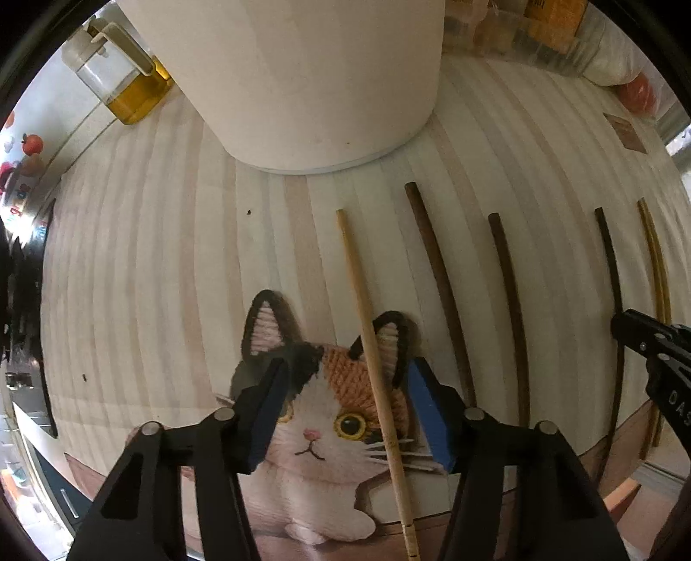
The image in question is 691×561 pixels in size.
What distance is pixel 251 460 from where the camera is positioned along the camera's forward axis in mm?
64

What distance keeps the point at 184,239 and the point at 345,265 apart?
0.113m

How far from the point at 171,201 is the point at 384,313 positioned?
173mm

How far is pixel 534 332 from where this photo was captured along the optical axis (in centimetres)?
11.9

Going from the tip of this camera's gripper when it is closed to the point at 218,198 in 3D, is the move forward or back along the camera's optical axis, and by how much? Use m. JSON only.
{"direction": "forward", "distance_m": 0.021}

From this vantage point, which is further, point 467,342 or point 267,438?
point 467,342

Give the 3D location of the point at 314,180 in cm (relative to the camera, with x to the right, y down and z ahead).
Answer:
(-2.0, -6.6, 14.5)

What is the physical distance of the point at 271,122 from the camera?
0.311 feet

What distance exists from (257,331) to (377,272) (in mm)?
72

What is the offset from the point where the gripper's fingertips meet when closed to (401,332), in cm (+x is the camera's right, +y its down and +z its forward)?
(2.6, -1.5, -0.2)

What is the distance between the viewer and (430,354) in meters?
0.126

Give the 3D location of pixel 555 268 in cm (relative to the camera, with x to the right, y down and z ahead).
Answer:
(12.1, -1.4, 12.1)

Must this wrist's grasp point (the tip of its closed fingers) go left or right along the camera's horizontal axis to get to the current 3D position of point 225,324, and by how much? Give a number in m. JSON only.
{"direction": "left", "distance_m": 0.071}

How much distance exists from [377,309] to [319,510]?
126 millimetres

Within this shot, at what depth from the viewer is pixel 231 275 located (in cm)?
14.3

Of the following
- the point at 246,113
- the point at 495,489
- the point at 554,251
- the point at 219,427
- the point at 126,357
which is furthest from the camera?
the point at 126,357

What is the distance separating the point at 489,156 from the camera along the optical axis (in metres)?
0.134

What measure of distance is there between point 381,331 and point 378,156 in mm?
98

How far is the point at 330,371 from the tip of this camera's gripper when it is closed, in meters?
0.011

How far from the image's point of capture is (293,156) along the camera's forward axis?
0.393 feet

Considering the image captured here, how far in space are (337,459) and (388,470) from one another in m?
0.029

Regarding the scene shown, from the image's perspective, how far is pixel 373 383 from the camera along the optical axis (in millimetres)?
125

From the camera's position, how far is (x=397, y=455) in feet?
0.386

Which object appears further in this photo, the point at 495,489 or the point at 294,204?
the point at 294,204

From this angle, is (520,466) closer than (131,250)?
Yes

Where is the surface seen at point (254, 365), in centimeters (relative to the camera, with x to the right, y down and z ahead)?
(-5.2, 4.0, 13.5)

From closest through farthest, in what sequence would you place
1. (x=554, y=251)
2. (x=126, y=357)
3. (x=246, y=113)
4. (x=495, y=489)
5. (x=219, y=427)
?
1. (x=495, y=489)
2. (x=219, y=427)
3. (x=246, y=113)
4. (x=554, y=251)
5. (x=126, y=357)
